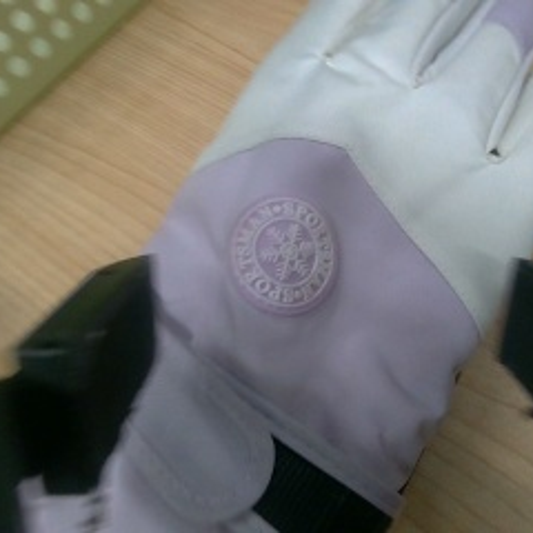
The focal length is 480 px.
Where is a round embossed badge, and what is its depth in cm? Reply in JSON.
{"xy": [285, 256], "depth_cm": 11.9}
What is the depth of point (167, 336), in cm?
10.9
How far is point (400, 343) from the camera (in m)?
0.12
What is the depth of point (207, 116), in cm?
23.9
